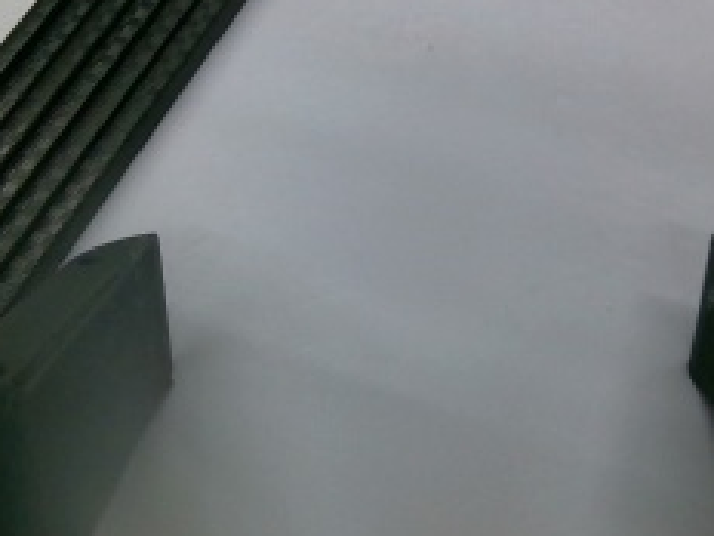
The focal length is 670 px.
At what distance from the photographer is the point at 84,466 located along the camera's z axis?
7.1 centimetres

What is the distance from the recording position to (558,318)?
0.106 meters

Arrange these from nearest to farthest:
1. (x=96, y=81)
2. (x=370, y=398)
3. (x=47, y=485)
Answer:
(x=47, y=485) < (x=370, y=398) < (x=96, y=81)

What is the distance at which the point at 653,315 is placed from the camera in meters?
0.106

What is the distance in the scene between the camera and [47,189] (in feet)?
0.373

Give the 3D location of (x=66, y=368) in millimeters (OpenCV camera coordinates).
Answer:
(-29, 10, 67)

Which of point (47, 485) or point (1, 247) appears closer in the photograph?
point (47, 485)

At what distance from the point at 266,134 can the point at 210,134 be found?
10 millimetres

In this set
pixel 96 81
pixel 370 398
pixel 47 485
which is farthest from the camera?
pixel 96 81

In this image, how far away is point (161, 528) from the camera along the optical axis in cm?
9.5

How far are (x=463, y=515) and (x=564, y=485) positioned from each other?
0.015 meters

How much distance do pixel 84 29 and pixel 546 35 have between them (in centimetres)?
9.1

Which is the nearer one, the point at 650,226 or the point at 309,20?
the point at 650,226

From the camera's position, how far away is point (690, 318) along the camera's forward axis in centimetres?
10.5

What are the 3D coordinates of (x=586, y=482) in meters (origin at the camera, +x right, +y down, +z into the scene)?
(0.033, 0.030, 0.096)

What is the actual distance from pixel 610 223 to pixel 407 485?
55 millimetres

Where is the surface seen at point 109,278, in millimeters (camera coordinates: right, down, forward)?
(-29, 1, 78)

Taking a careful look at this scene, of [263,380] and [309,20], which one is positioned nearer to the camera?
[263,380]

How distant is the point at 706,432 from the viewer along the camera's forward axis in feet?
0.322

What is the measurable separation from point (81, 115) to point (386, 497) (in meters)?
0.084

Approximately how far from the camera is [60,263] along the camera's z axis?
11.2cm

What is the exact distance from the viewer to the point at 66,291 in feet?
0.248

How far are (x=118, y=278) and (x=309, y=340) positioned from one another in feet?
0.115
